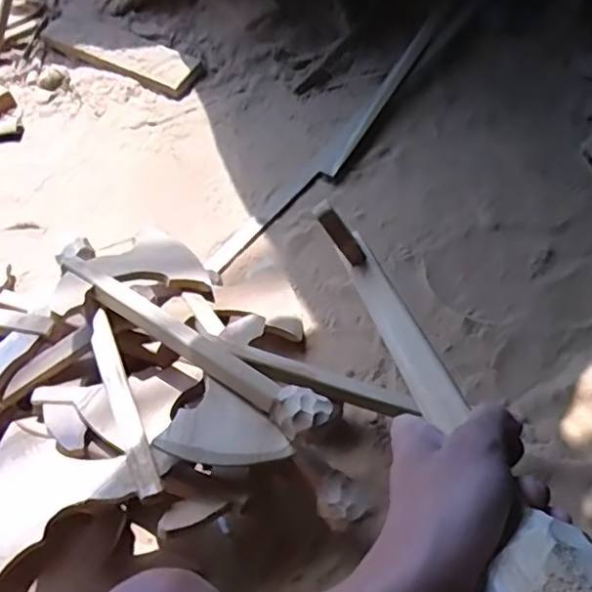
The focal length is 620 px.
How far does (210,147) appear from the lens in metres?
1.084

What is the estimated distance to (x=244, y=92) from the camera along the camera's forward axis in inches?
45.08

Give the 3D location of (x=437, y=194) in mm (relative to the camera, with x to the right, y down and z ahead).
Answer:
(236, -169, 1031)

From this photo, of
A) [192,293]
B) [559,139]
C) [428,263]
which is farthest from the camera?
[559,139]

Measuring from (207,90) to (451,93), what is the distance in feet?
1.505

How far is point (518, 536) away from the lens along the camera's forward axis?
0.873ft

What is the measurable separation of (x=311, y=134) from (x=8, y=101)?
0.556 m

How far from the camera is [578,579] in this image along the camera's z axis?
0.240 metres

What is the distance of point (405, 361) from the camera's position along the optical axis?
1.297 ft

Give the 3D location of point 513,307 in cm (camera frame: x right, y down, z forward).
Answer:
(33.1, 1.7, 93.4)

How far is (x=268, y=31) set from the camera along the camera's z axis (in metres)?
1.193

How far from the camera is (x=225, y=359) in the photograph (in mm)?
717

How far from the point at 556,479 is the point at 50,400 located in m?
0.653

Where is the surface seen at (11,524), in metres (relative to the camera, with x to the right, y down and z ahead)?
(-0.277, 0.222, 0.598)

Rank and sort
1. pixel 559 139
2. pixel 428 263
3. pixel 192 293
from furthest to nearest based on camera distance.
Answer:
pixel 559 139 > pixel 428 263 > pixel 192 293

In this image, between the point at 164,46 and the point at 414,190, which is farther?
the point at 164,46

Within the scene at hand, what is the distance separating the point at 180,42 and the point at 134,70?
0.379 feet

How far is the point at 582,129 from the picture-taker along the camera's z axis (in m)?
1.123

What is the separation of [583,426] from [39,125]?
101.0 centimetres

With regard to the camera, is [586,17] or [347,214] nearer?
[347,214]

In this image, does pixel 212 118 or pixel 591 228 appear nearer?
pixel 591 228

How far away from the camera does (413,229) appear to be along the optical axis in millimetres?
994

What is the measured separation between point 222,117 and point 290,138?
0.447ft
